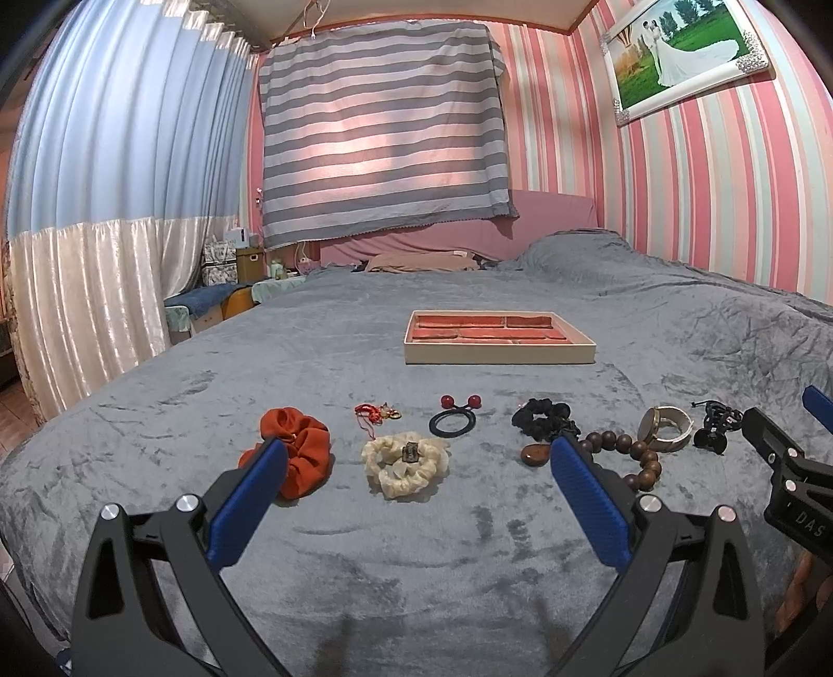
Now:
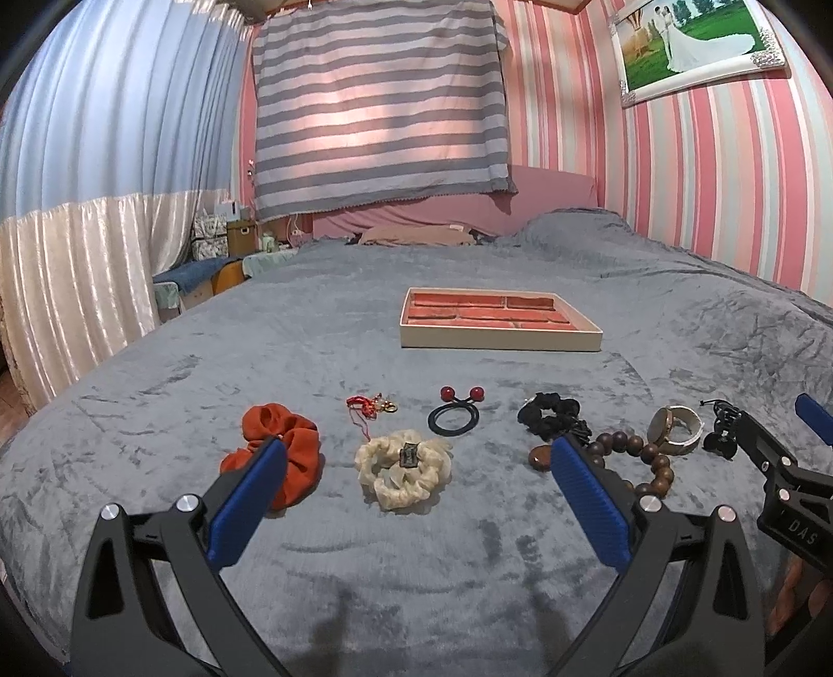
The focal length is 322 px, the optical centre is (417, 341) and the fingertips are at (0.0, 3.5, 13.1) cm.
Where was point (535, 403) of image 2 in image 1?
[528, 408]
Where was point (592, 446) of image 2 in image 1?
[581, 444]
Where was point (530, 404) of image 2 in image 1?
[523, 409]
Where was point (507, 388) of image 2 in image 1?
[503, 396]
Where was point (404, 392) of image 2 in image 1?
[408, 402]
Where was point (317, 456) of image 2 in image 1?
[328, 455]
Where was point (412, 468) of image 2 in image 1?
[413, 462]
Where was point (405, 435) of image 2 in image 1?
[407, 436]
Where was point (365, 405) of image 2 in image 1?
[371, 413]
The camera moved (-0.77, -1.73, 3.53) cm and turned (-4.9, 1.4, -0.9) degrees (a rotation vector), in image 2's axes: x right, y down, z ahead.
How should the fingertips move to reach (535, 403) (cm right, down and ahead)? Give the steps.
In image 1: (528, 408)
Lens distortion: small
Corrected for the turn = (528, 408) rotated by (4.9, -1.4, 0.9) degrees = (517, 381)
Disparity in y = 381 - 403 = -22 px
Pixels from centre = 381 - 341 = 40 px
Depth = (focal length × move down - pixels from centre × move ahead) / disparity = (322 × (-1.73) - 40 × 3.53) / (-22) = (-557.06 - 141.2) / (-22) = -698.26 / (-22) = 31.7 cm
Right of the camera ≈ 12.3 cm
Down from the camera ≈ 6.4 cm
From the fingertips = (right, down, depth) - fingertips = (12.3, 6.4, 31.7) - (0.0, 3.5, 13.1) = (12.3, 2.9, 18.6) cm
Between the fingers? no
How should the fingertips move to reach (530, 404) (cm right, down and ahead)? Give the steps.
In image 1: (523, 409)
Lens distortion: small
Corrected for the turn = (523, 409) rotated by (4.9, -1.4, 0.9) degrees = (512, 382)
Disparity in y = 382 - 404 = -22 px
Pixels from centre = 382 - 341 = 41 px
Depth = (focal length × move down - pixels from centre × move ahead) / disparity = (322 × (-1.73) - 41 × 3.53) / (-22) = (-557.06 - 144.73) / (-22) = -701.79 / (-22) = 31.9 cm
Right of the camera ≈ 11.9 cm
Down from the camera ≈ 6.6 cm
From the fingertips = (right, down, depth) - fingertips = (11.9, 6.6, 31.9) - (0.0, 3.5, 13.1) = (11.9, 3.1, 18.8) cm
Between the fingers? no
